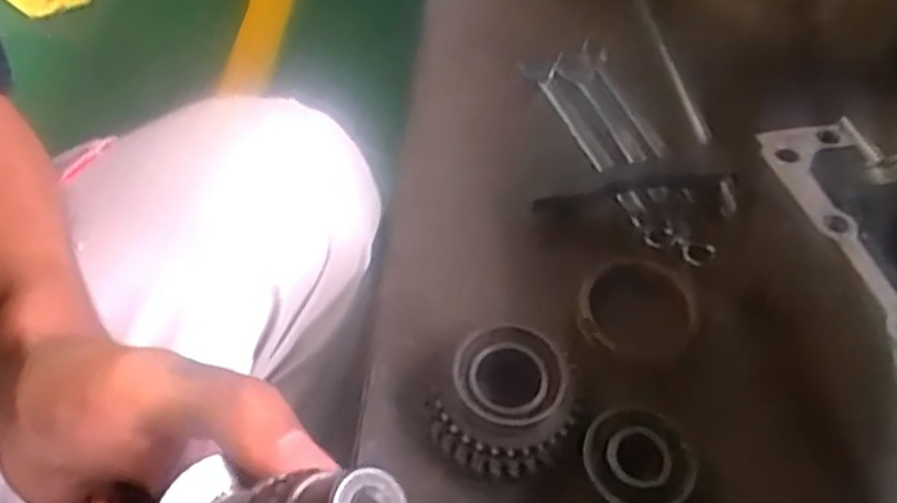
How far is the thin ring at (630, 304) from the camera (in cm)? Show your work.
Edge pixels: (578, 310), (697, 310)
True span ≈ 6.0 cm
Span in the image = 697 - 578 = 119 px
Focal length ≈ 810 px
Depth = focal length · true span / span in the image = 810 · 6.0 / 119 = 40.8 cm
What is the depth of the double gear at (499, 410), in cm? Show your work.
Edge pixels: (499, 324), (499, 477)
True span ≈ 6.9 cm
Span in the image = 477 - 324 = 153 px
Depth = focal length · true span / span in the image = 810 · 6.9 / 153 = 36.5 cm
